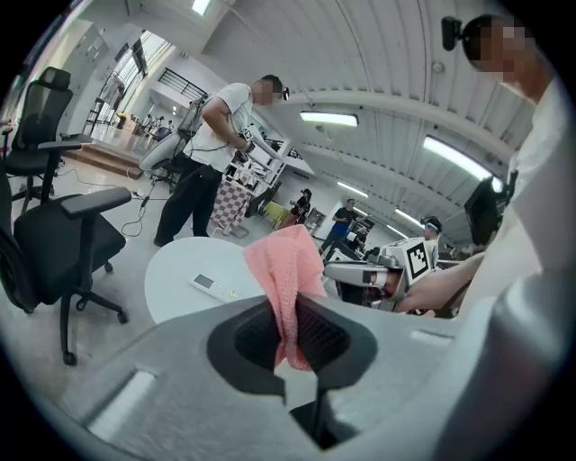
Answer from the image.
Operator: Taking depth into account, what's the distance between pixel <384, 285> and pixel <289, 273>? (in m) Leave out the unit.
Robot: 0.19
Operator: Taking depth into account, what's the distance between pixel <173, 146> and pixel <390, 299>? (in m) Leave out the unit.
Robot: 3.63
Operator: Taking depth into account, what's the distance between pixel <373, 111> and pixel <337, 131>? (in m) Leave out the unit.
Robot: 1.17
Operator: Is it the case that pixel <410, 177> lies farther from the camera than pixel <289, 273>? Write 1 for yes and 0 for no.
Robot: 1
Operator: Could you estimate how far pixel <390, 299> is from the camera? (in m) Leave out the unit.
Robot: 0.17
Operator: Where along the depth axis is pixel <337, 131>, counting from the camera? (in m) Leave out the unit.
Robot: 2.67
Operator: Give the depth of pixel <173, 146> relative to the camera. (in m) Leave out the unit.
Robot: 2.07
